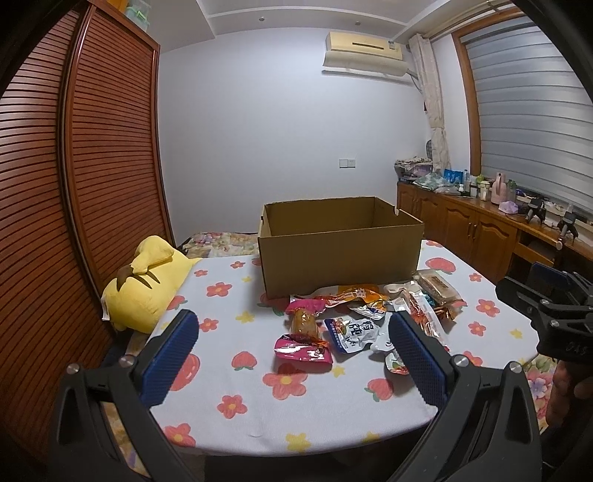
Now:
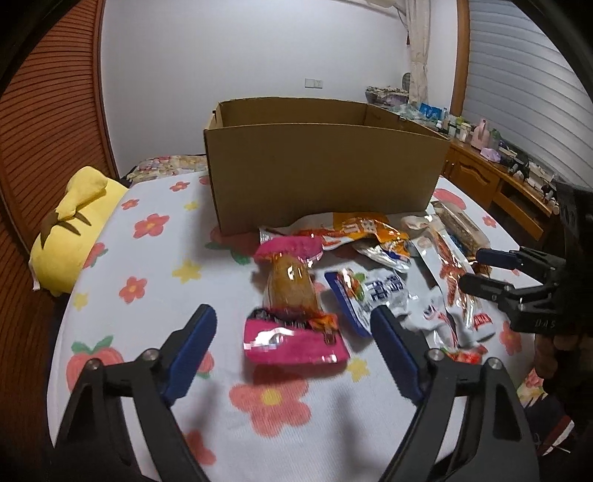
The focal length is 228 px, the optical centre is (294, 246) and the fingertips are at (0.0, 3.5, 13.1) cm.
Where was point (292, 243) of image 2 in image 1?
[307, 302]
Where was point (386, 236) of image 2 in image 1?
[371, 299]
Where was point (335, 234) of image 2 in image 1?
[337, 299]
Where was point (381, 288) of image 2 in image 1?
[358, 328]
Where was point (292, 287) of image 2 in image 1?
[303, 324]
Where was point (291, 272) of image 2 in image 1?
[304, 317]
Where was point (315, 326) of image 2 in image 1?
[313, 344]
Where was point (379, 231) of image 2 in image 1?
[367, 296]
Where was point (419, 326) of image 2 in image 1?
[379, 349]
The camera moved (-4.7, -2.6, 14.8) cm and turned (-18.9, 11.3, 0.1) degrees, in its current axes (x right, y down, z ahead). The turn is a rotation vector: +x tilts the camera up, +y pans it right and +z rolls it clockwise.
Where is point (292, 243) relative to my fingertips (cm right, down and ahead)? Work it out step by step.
Same point in image 1: (307, 302)
Lens distortion: small
Corrected for the turn = (307, 302) rotated by (18.9, -11.3, -0.1) degrees = (262, 226)
Disparity in x = 262 − 292 = -30 px
Pixels from centre = 262 − 294 = -32 px
Depth = (focal length × move right − pixels from centre × move ahead) ÷ disparity = (228 × (-4.7) − (-32) × 14.8) ÷ (-30) = (-1071.6 − (-473.6)) ÷ (-30) = -598 ÷ (-30) = 19.9 cm
Right of the camera = (x − centre x) × depth ÷ focal length = (292 − 294) × 19.9 ÷ 228 = -0.2 cm
Down from the camera = (y − centre y) × depth ÷ focal length = (243 − 246) × 19.9 ÷ 228 = -0.3 cm
Offset = (right, down, depth) − fingertips = (-0.2, -0.3, 19.9) − (0.0, 3.5, 13.1) = (-0.2, -3.8, 6.8) cm
If I closed now, would that point be between the fingertips? no
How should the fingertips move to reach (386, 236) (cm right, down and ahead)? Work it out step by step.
Same point in image 1: (371, 299)
Lens distortion: small
Corrected for the turn = (371, 299) rotated by (18.9, -11.3, -0.1) degrees = (322, 222)
Disparity in x = 322 − 386 = -64 px
Pixels from centre = 322 − 294 = 28 px
Depth = (focal length × move right − pixels from centre × move ahead) ÷ disparity = (228 × (-4.7) − 28 × 14.8) ÷ (-64) = (-1071.6 − 414.4) ÷ (-64) = -1486 ÷ (-64) = 23.2 cm
Right of the camera ≈ 9.9 cm
Down from the camera ≈ -1.1 cm
Offset = (right, down, depth) − fingertips = (9.9, -1.1, 23.2) − (0.0, 3.5, 13.1) = (9.9, -4.6, 10.1) cm
If I closed now, would that point be between the fingertips? no
